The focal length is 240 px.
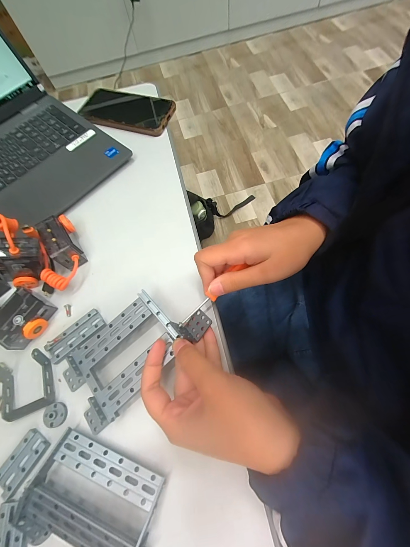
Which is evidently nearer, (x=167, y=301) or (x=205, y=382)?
(x=205, y=382)

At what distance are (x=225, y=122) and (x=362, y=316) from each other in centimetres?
132.9

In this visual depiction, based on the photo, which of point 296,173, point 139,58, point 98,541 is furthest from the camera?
point 139,58

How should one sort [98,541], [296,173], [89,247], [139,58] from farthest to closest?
[139,58]
[296,173]
[89,247]
[98,541]

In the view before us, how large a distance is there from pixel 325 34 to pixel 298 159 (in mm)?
1129

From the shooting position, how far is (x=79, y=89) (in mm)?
1559

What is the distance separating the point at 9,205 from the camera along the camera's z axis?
342 millimetres

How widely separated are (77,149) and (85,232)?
149 mm

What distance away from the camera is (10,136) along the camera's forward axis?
0.39 metres

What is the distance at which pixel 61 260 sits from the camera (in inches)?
10.99

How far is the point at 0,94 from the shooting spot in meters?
0.39

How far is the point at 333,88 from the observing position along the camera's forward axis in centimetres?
131.4

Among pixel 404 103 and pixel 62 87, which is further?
pixel 62 87

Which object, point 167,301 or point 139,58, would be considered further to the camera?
point 139,58

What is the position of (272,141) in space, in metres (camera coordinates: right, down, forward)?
(0.333, -0.656, 1.175)

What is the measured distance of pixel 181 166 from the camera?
1.14 metres

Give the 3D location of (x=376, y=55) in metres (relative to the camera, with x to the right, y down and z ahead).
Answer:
(0.998, -1.268, 1.379)

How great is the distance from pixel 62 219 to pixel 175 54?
5.978 feet

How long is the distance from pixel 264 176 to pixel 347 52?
3.681ft

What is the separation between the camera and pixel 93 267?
0.974 ft

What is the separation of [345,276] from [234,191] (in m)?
0.89

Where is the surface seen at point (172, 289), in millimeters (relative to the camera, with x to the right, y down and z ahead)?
(-37, 18, 272)

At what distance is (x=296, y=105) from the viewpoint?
1.27 m
